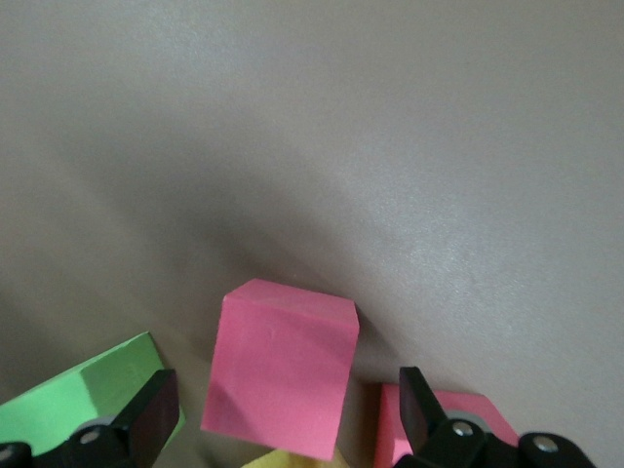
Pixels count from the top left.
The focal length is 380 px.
Q1. Would moving the pink block near (287, 338) leftward in the camera view bring it horizontally closer to the green block near (96, 389)?
A1. yes

Q2. Which way should the green block near (96, 389) be pushed to move it toward the nearest side edge of the photo, left or right?
A2. left

